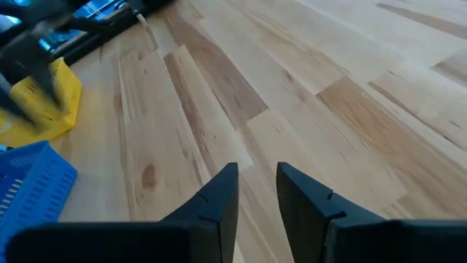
Along the tool axis, the yellow basket at (x=57, y=120) sits beyond the tool tip by 251 mm.
Along the tool axis, the blue basket at (x=38, y=175) sits beyond the tool tip by 131 mm.
Compared with the jaws, the blue basket at (x=38, y=175) is off to the left.
Measured sideways from the fingers, the position of the yellow basket at (x=57, y=120) is 291 mm left.
